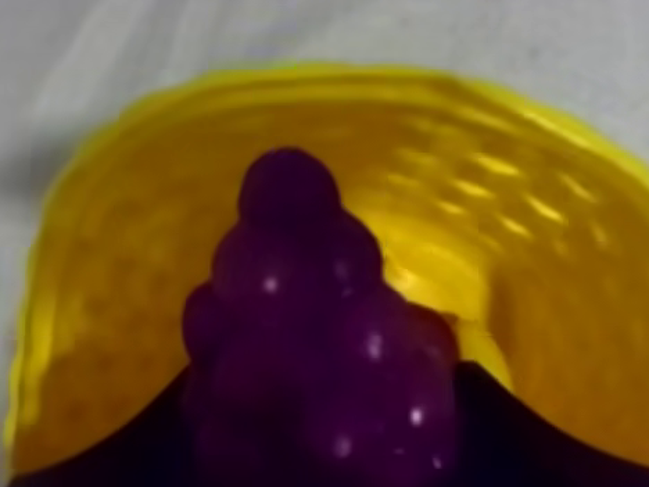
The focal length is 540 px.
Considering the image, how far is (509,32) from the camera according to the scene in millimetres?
256

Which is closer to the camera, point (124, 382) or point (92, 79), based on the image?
point (124, 382)

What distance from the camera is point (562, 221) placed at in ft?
0.57

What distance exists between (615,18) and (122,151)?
276 millimetres

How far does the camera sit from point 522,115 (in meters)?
0.14

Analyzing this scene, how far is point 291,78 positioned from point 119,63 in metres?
0.16

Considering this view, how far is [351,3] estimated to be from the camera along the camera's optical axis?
0.26m

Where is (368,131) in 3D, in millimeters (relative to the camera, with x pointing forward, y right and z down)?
(164, 14, -35)

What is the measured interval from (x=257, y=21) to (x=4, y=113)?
15.1cm

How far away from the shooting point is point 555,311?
19.1 centimetres

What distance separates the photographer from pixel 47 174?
25.0cm

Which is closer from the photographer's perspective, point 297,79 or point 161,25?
point 297,79

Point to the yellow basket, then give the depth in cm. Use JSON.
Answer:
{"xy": [548, 189], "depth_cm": 16.6}

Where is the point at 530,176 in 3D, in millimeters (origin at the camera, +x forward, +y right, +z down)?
(166, 67, -22)

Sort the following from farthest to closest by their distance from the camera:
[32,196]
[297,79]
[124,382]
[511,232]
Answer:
[32,196] → [511,232] → [124,382] → [297,79]

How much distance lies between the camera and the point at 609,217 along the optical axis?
0.15 meters

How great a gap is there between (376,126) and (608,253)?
0.09 m

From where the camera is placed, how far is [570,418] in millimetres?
180
